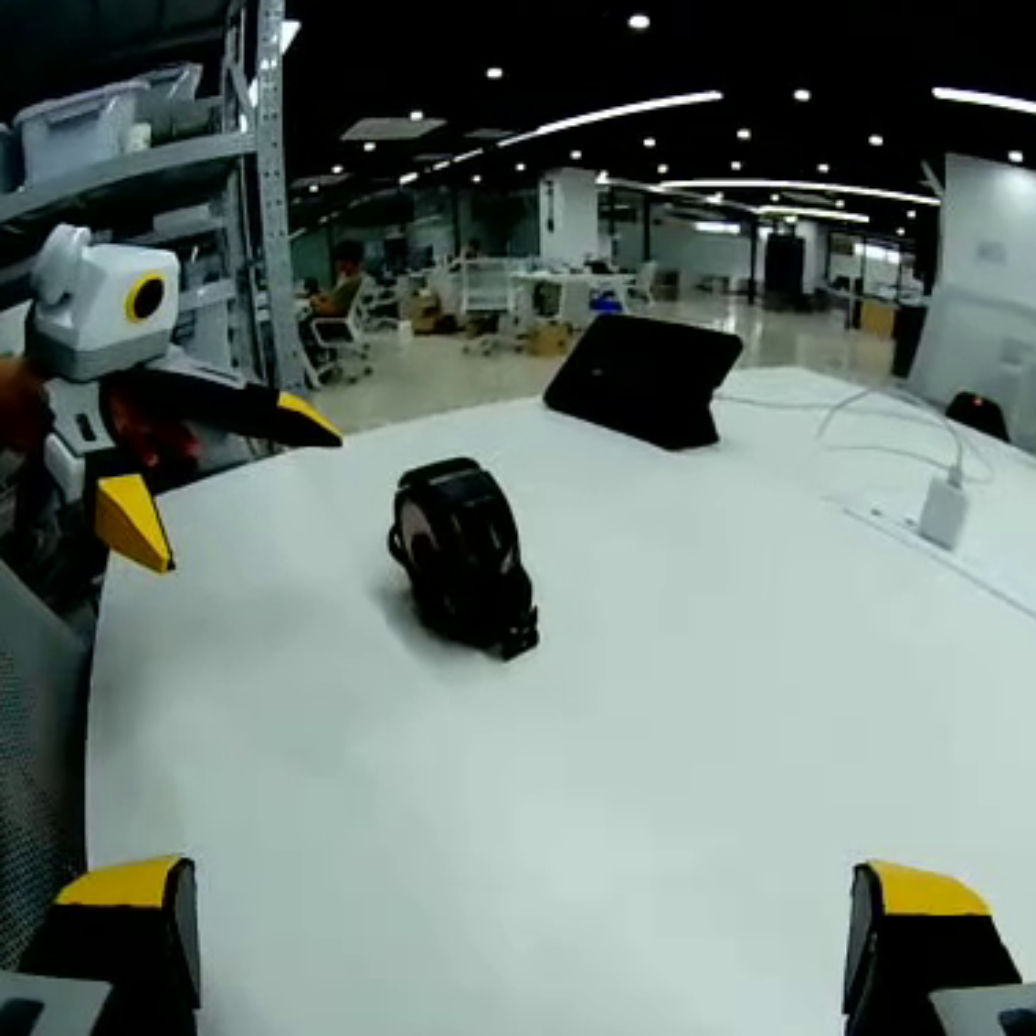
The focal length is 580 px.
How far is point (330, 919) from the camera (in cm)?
17.7
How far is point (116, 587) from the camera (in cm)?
38.3
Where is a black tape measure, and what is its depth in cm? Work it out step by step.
Position in the image: (453, 535)
Opposite edges: (434, 463), (480, 646)
Apparent size = sqrt((480 - 434)**2 + (646 - 463)**2) = 189 px
True size ~ 10.1 cm
Distance from the camera = focal length * true size / apparent size = 580 * 10.1 / 189 = 31.0 cm
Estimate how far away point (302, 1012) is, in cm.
14.4
